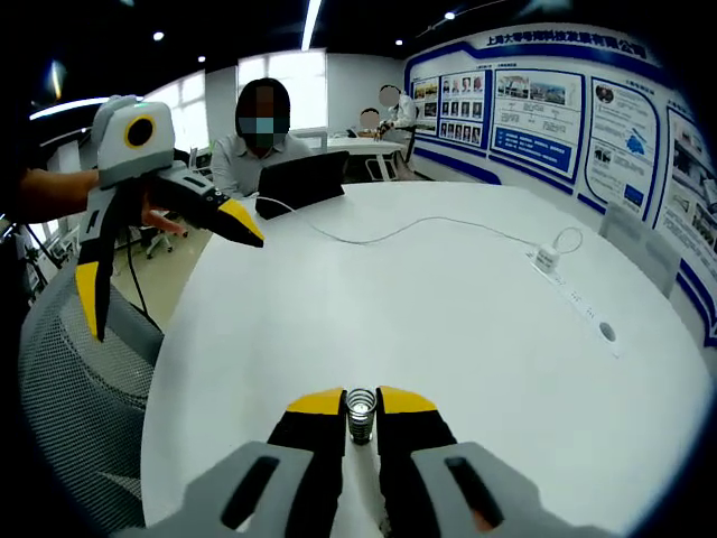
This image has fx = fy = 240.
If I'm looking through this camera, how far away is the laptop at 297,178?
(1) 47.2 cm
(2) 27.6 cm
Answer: (1)
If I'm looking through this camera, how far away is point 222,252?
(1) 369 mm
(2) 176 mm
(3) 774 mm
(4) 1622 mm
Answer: (1)
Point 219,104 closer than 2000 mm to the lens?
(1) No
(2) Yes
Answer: (1)
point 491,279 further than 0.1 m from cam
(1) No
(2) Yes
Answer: (2)
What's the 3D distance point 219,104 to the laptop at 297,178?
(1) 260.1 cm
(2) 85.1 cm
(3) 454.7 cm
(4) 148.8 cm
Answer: (3)
